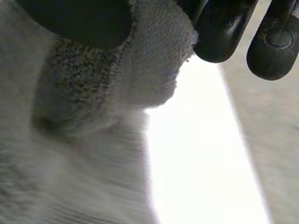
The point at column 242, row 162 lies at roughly 618 millimetres from the camera.
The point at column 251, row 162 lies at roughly 650 millimetres from the camera.
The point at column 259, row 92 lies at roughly 702 millimetres from the camera.
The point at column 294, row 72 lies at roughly 672 millimetres from the camera.
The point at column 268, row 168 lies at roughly 636 millimetres from the camera.
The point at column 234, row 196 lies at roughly 527 millimetres from the camera.
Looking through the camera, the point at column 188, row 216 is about 413 millimetres away.
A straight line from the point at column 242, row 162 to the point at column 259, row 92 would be 162 millimetres long.
